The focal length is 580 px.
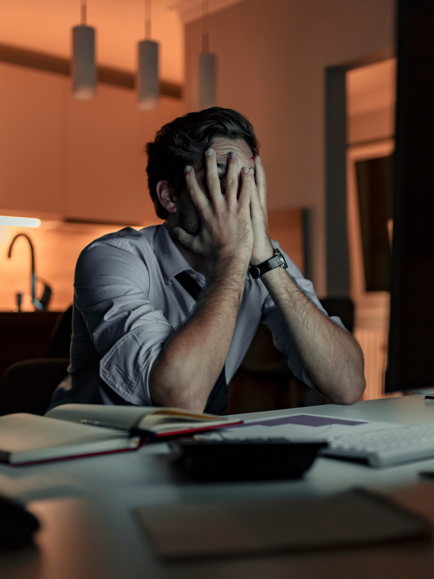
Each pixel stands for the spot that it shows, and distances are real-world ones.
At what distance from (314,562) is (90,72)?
309 centimetres

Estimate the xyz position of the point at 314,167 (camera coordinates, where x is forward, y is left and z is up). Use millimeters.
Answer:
(3422, -573, 714)

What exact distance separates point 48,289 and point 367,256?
2941 millimetres

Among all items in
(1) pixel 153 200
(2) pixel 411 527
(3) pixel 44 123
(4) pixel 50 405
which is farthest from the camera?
(3) pixel 44 123

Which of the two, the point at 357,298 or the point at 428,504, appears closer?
the point at 428,504

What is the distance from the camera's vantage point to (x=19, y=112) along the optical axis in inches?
174

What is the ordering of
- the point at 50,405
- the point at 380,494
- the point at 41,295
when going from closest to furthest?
the point at 380,494 < the point at 50,405 < the point at 41,295

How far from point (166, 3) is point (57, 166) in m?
1.49

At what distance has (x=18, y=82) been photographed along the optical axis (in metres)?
4.39

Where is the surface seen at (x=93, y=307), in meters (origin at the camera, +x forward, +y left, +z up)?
(1.14, 0.24, -0.03)

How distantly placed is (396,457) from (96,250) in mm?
815

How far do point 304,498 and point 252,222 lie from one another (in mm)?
934

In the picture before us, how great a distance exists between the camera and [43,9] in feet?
13.1

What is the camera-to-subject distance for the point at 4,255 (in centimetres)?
464

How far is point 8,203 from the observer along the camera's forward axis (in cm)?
442

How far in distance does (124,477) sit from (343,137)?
3204 mm

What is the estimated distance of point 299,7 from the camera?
344 centimetres

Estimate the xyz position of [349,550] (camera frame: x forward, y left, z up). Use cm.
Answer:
(35, -8, -16)

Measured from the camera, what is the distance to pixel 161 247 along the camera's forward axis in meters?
1.34

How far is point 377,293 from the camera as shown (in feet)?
16.1

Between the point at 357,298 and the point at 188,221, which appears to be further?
the point at 357,298

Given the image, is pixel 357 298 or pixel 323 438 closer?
pixel 323 438

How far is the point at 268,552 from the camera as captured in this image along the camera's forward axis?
0.34m
